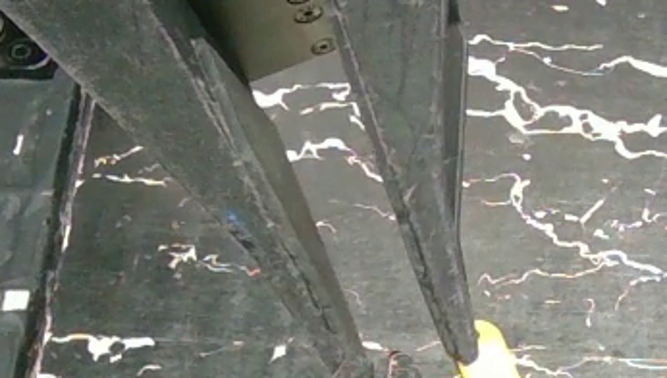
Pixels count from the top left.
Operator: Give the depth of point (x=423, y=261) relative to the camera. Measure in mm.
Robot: 155 mm
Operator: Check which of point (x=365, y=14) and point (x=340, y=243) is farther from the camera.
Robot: Point (x=340, y=243)
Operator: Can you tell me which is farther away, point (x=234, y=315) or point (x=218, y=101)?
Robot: Point (x=234, y=315)
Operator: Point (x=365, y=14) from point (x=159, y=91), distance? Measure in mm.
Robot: 35 mm
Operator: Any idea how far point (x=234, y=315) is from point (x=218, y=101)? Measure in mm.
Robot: 228 mm
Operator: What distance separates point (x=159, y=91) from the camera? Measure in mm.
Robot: 139 mm
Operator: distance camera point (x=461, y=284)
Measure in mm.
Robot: 158 mm
